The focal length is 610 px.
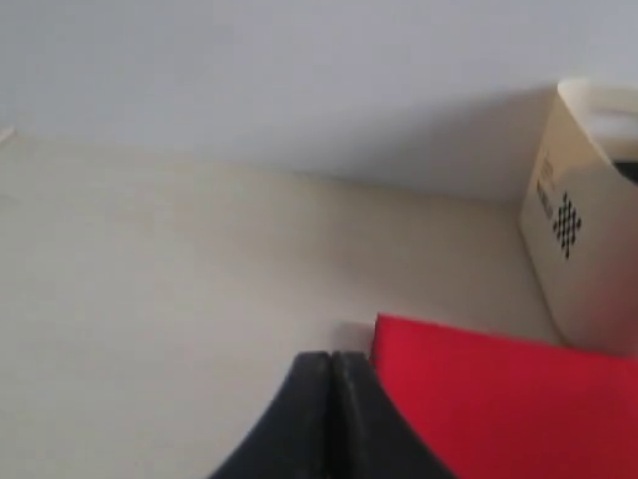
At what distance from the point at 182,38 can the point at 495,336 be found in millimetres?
363

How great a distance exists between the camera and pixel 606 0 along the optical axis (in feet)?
1.564

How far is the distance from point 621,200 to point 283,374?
0.238 meters

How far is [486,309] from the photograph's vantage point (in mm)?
469

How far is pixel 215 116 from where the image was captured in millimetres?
581

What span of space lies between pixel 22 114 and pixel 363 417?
612 mm

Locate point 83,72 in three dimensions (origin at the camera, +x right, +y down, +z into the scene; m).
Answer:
(-0.217, -0.154, 0.568)

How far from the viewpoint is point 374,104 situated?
0.555 m

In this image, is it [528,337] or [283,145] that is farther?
[283,145]

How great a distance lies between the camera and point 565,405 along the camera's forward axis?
0.367 m

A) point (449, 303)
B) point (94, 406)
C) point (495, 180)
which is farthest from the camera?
point (495, 180)

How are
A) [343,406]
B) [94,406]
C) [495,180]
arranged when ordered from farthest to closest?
[495,180] > [94,406] > [343,406]

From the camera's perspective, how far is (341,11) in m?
0.505

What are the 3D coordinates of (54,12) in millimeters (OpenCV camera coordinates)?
(-229, -197, 535)

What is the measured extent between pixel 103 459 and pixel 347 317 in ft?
0.613

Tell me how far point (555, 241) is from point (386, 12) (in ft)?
0.754

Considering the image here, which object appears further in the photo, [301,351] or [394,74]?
[394,74]

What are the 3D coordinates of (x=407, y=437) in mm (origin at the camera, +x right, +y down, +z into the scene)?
(12, 28, 85)

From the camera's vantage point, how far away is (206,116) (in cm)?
58.2

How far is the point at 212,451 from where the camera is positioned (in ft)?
1.112

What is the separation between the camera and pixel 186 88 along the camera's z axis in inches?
22.28

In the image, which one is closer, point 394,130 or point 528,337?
point 528,337

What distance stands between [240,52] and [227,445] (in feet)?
1.120
